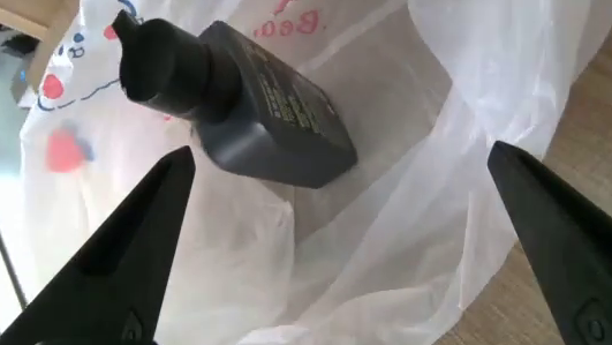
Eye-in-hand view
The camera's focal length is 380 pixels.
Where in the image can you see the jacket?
Can't see any jacket.
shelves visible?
No.
distance camera the bottle @ (247, 109)
Answer in centimeters. Just the number.
15.2
